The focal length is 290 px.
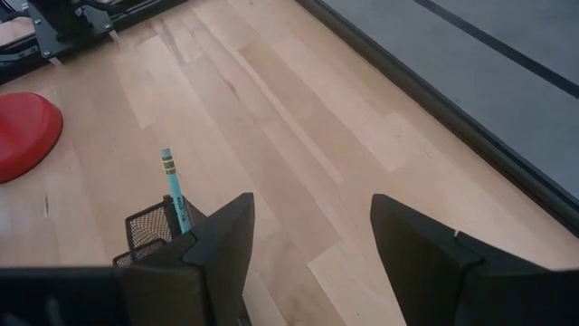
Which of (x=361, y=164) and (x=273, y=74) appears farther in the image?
(x=273, y=74)

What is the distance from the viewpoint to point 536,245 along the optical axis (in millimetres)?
292

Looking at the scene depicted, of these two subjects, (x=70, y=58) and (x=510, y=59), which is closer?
(x=70, y=58)

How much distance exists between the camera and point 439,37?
1.70 meters

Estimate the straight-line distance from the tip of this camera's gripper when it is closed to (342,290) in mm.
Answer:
218

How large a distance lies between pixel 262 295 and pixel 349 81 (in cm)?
30.6

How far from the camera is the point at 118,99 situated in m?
0.47

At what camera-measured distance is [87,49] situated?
0.54 meters

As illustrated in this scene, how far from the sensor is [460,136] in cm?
36.1

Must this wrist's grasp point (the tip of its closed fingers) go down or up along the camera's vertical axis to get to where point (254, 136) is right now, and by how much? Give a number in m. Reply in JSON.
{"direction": "up", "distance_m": 0.055}

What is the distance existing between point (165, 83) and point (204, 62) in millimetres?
72

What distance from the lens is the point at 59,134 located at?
17.23 inches

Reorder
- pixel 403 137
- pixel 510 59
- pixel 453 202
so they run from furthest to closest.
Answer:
pixel 510 59 → pixel 403 137 → pixel 453 202

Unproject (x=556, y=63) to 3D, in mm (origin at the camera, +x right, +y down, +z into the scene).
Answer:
(1373, -507, 1494)

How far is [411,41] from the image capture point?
5.606ft

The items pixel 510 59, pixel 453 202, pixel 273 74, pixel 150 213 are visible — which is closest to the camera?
pixel 150 213

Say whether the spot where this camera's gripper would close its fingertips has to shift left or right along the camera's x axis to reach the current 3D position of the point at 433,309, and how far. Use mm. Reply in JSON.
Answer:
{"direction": "right", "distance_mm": 25}

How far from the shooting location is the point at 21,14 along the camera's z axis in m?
0.60

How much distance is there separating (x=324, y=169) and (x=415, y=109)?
0.15 m

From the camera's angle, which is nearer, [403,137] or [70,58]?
[403,137]

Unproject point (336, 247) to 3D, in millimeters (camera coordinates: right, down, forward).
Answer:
(52, 90, 315)

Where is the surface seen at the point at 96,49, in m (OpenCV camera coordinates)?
(-0.355, -0.210, 0.539)

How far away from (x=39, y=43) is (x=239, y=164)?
44.9cm

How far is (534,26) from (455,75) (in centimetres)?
59.3

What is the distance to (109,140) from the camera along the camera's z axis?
1.394 feet

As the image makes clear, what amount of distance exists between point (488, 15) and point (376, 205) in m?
2.18

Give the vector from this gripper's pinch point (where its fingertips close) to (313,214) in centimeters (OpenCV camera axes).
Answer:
(1.8, 4.0, 22.8)
